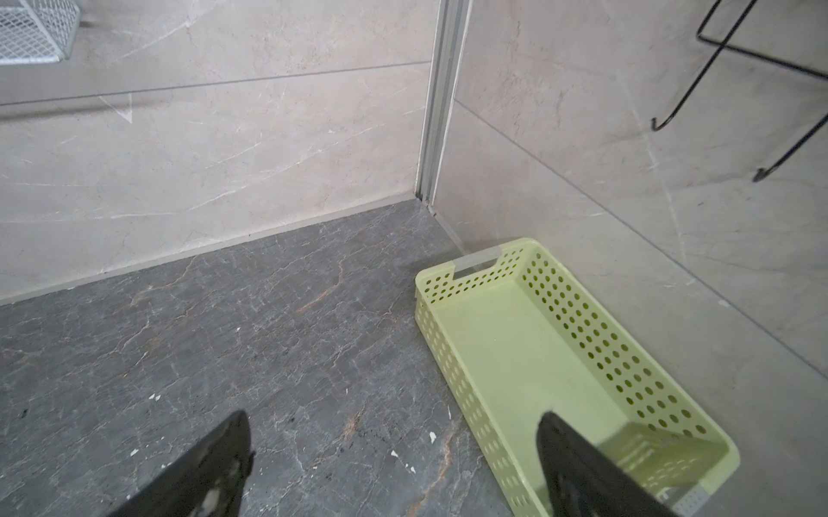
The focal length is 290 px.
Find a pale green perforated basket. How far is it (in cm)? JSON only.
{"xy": [533, 350], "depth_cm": 40.8}
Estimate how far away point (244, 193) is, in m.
0.49
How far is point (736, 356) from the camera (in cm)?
27.3
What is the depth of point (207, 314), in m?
0.41
